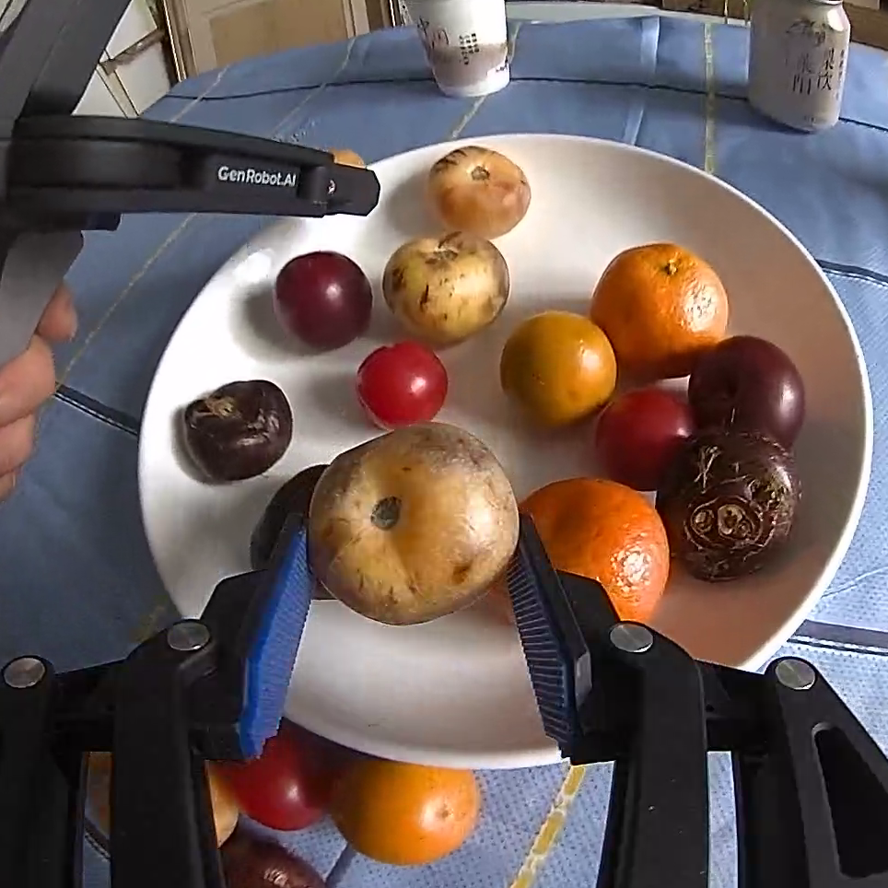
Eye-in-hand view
Query: A gripper sweeps horizontally across the image from the left edge to the right edge. Which does it pass first, the dark brown fruit at 728,503 or the yellow-orange fruit at 558,366?
Result: The yellow-orange fruit
Query: If my eyes are on the larger pale tan fruit at 414,520 and I'm where the camera is, should I glance right or left to spot the dark brown fruit at 728,503?
Result: Right
Query: Suppose both were swapped for identical balls at the same spots. Which ball would appear larger, the yellow-orange fruit at 558,366 or the larger pale tan fruit at 414,520?
Result: The larger pale tan fruit
Query: Which is safer from a crop that removes the top part of the photo, the yellow-orange fruit at 558,366 or the larger pale tan fruit at 414,520?
Result: The larger pale tan fruit
